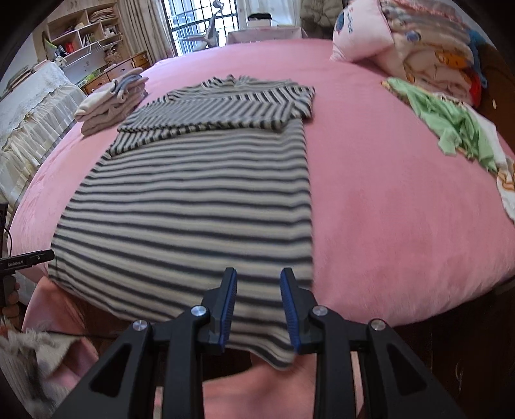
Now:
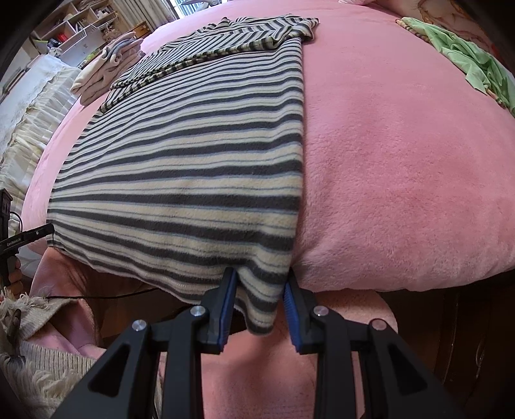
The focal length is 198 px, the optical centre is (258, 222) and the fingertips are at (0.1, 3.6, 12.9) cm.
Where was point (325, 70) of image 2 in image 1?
[324, 160]
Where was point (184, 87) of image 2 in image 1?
[203, 161]
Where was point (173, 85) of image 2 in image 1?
[191, 154]
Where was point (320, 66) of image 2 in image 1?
[320, 155]
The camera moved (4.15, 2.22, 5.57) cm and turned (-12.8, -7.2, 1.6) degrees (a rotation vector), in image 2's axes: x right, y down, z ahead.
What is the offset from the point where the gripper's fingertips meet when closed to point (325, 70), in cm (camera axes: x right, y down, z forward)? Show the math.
Same point in image 1: (324, 160)
Lens distortion: too large to triangulate
Depth by eye: about 14.7 cm
Right of the camera: about 6.8 cm
Down from the camera: about -15.3 cm
From the fingertips = (right, down, depth) - fingertips = (6.8, -15.3, 14.7) - (0.1, 3.6, 12.9) = (6.7, -18.9, 1.8) cm
Between the fingers? no
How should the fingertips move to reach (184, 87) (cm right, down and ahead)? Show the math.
Same point in image 1: (203, 161)
Lens distortion: too large to triangulate
Depth by eye: about 18.5 cm
Right of the camera: about -8.9 cm
Down from the camera: about -16.2 cm
From the fingertips = (right, down, depth) - fingertips = (-8.9, -16.2, 18.5) - (0.1, 3.6, 12.9) = (-9.0, -19.8, 5.6) cm
Between the fingers? no
